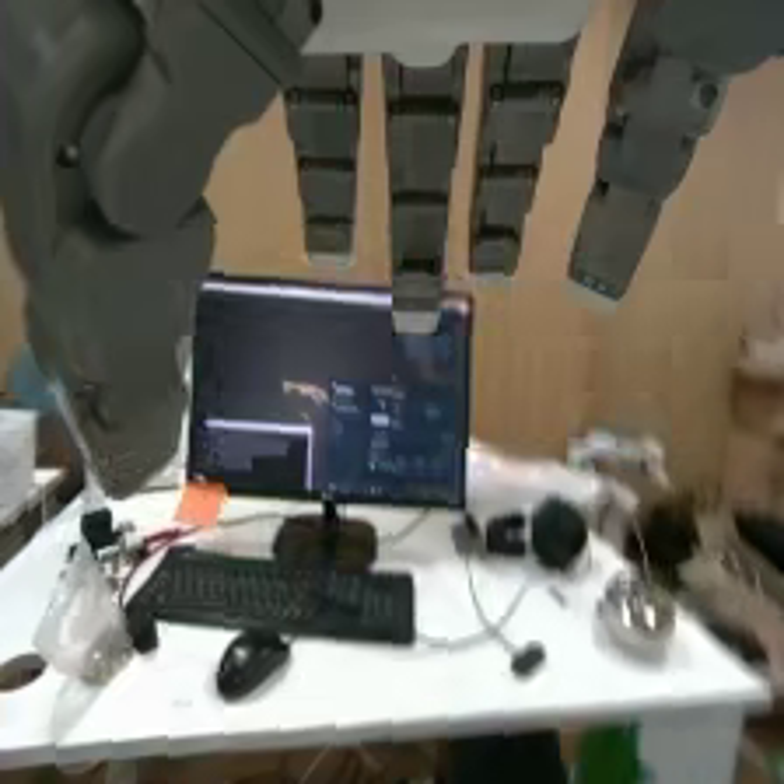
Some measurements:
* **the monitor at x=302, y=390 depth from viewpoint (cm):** 94.4
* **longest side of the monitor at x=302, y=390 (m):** 0.537
